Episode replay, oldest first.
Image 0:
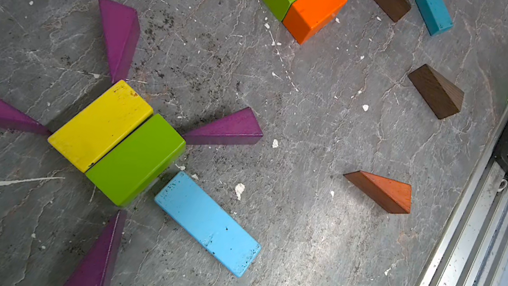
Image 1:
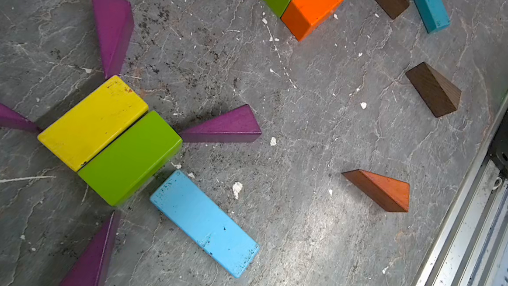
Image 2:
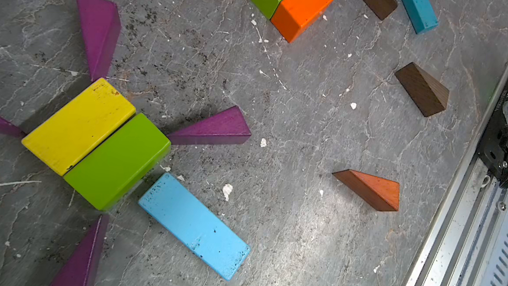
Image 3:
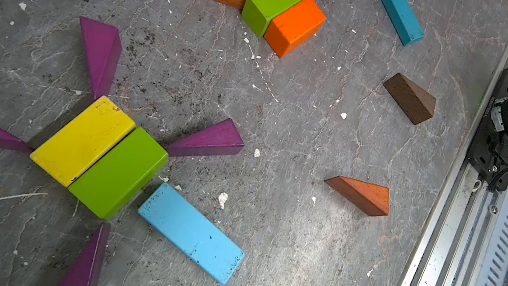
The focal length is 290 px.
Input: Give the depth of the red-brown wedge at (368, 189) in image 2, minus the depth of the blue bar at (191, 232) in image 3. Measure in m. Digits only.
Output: 0.045
